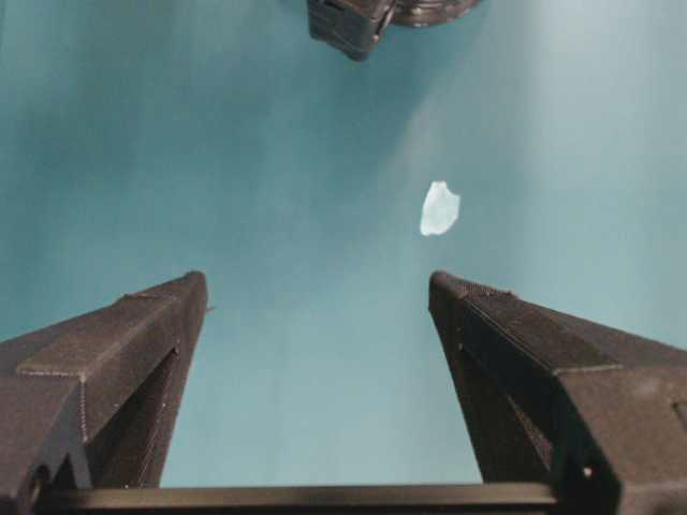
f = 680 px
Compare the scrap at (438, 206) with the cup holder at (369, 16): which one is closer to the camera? cup holder
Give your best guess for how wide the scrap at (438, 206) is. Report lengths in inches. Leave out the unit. 0.5
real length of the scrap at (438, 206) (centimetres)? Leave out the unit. 1.9
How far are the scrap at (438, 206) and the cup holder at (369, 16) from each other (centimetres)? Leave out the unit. 8.0
